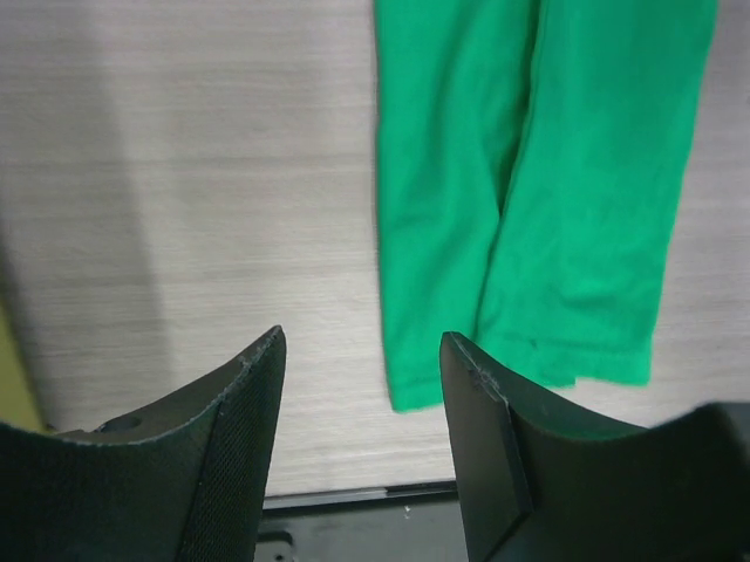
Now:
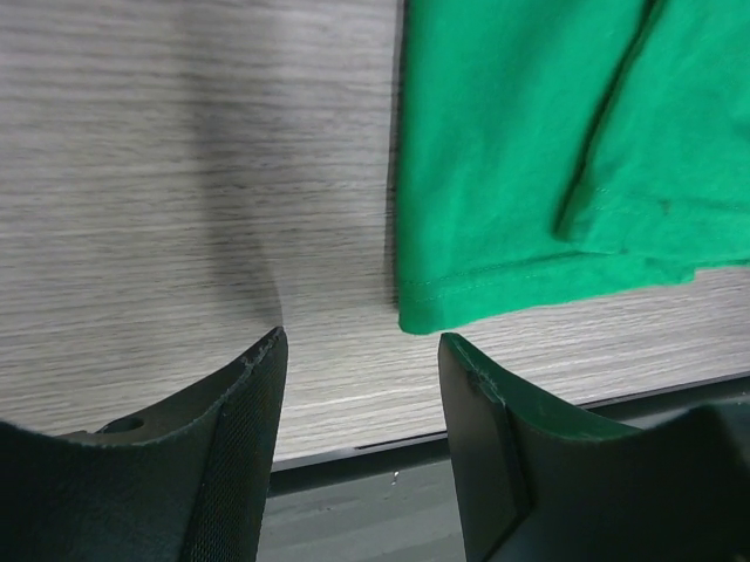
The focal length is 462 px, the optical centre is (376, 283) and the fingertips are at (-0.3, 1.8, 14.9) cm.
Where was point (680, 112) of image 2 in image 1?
[530, 294]
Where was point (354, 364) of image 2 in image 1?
[371, 432]
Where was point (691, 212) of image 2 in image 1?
[554, 347]
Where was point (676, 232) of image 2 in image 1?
[546, 358]
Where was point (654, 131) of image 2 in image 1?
[514, 305]
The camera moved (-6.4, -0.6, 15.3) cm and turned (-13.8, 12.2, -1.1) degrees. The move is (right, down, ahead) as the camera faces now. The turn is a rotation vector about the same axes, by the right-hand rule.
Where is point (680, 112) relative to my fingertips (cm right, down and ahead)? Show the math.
Match in image 1: (530, 294)
Lens distortion: small
With the camera's turn undone = (530, 294) rotated by (13.8, -12.2, 1.1) degrees = (429, 185)
Shift in x = 429 - 680 = -251 px
Pixels from centre = 429 - 376 = 53 px
Depth = (focal length * move right - pixels from centre * move ahead) / shift = (462 * (-6.4) - 53 * 15.3) / (-251) = (-2956.8 - 810.9) / (-251) = -3767.7 / (-251) = 15.0 cm
Right of the camera = (x - centre x) * depth / focal length = (680 - 376) * 15.0 / 462 = 9.9 cm
Down from the camera = (y - centre y) * depth / focal length = (112 - 283) * 15.0 / 462 = -5.6 cm
Offset = (right, down, depth) - fingertips = (9.9, -5.6, 15.0) - (-0.3, 1.8, 14.9) = (10.2, -7.4, 0.1) cm
Is that point where the fingertips would close? no
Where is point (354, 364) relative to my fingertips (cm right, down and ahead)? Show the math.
Match in image 1: (371, 432)
Lens distortion: small
With the camera's turn undone = (371, 432) rotated by (13.8, -12.2, 1.1) degrees = (271, 317)
Shift in x = 271 - 354 = -83 px
Pixels from centre = 271 - 376 = -105 px
Depth = (focal length * move right - pixels from centre * move ahead) / shift = (462 * (-6.4) - (-105) * 15.3) / (-83) = (-2956.8 - (-1606.5)) / (-83) = -1350.3 / (-83) = 16.3 cm
Right of the camera = (x - centre x) * depth / focal length = (354 - 376) * 16.3 / 462 = -0.8 cm
Down from the camera = (y - centre y) * depth / focal length = (364 - 283) * 16.3 / 462 = 2.9 cm
Offset = (right, down, depth) - fingertips = (-0.8, 2.9, 16.3) - (-0.3, 1.8, 14.9) = (-0.5, 1.1, 1.4) cm
Is that point where the fingertips would close? maybe
